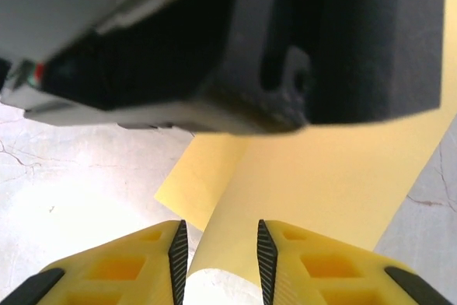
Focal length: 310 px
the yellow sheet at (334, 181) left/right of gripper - Right.
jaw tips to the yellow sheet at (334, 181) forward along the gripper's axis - 5.1 cm.
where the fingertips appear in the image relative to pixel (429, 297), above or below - Above.
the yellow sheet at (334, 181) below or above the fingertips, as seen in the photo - Above.
